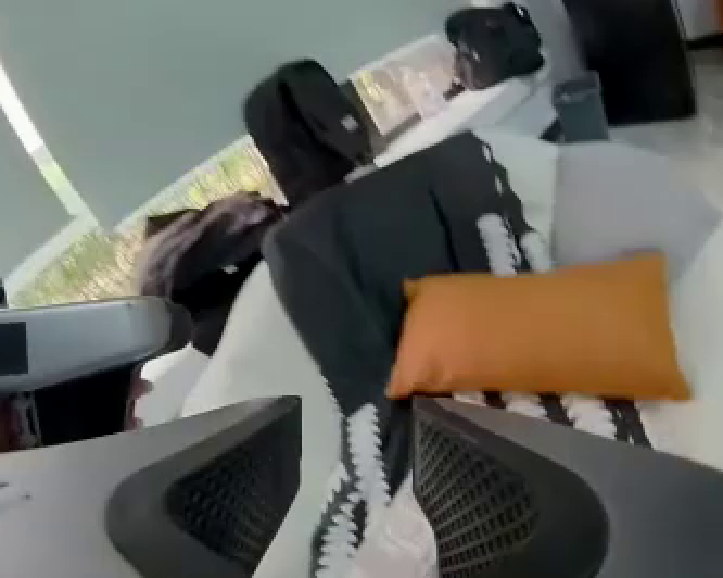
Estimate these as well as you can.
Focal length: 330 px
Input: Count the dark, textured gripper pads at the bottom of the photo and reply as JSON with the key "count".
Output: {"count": 2}
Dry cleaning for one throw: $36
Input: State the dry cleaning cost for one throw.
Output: $36
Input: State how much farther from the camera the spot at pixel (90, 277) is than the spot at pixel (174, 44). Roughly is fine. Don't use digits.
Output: Eighteen centimetres
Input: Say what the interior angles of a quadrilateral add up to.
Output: They add up to 360 degrees.
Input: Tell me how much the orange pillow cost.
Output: I can't tell its price from the photo.
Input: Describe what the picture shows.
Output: A tilted, slightly blurry view past a gripper shows a pale sofa with a black-and-white throw and an orange pillow, with dark bags and clothing near windows with lowered shades behind it.
